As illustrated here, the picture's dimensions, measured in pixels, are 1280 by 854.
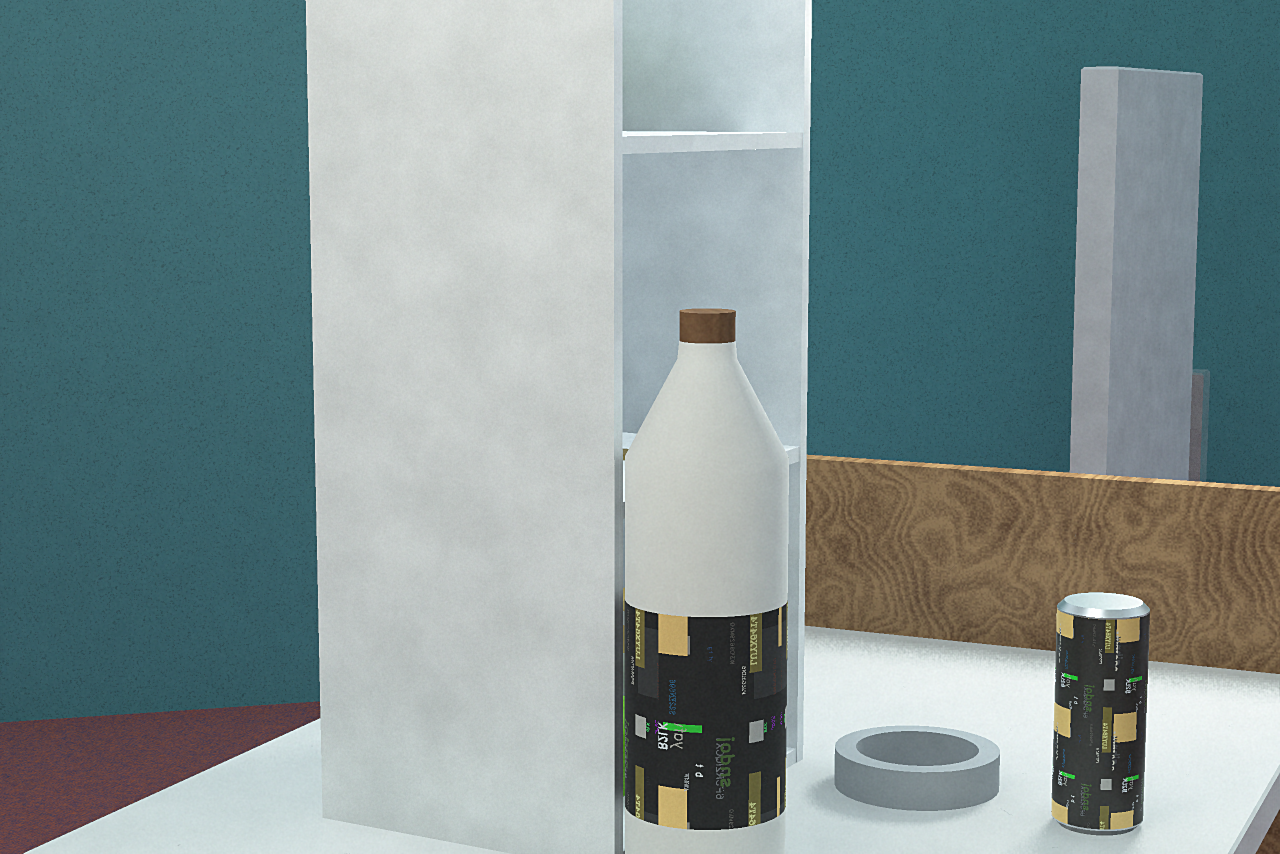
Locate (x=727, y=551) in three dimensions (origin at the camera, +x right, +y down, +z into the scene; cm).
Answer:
(4.5, 6.5, 115.2)

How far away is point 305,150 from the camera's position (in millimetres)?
3978

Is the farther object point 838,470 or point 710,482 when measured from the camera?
point 838,470

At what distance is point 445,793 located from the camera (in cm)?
127.2

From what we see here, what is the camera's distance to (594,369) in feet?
3.900

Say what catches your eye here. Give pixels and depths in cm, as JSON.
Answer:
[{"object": "bottle", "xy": [706, 609], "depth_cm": 115.5}, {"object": "can", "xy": [1100, 713], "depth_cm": 127.2}]

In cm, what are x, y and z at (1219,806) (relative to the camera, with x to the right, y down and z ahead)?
(35.0, 22.9, 134.0)

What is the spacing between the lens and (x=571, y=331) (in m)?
1.193

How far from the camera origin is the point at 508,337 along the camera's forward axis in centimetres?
121.3

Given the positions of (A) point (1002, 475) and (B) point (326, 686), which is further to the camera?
(A) point (1002, 475)

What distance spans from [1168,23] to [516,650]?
11.311ft

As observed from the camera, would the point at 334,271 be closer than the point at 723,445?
No

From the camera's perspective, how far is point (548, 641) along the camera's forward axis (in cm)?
122.5

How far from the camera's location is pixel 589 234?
46.46 inches

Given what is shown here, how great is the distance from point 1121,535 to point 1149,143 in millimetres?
1810

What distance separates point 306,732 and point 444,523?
1.030ft

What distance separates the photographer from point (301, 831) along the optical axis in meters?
1.293

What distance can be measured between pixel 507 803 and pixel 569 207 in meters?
0.339
